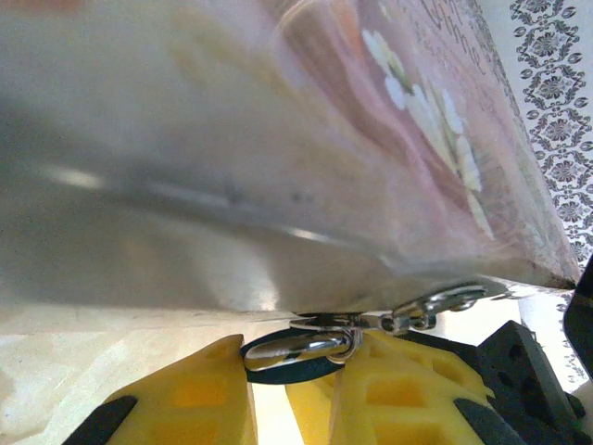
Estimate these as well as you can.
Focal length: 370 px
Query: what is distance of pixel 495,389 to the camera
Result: 12.3 centimetres
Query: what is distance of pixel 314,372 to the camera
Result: 8.2 centimetres
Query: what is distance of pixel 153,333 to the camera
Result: 13.8 centimetres
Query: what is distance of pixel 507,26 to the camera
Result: 52.4 centimetres
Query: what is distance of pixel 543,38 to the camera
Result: 50.2 centimetres
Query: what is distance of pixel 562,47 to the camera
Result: 49.1 centimetres
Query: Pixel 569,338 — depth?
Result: 12.0 centimetres
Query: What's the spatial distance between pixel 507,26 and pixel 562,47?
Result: 8.0 centimetres
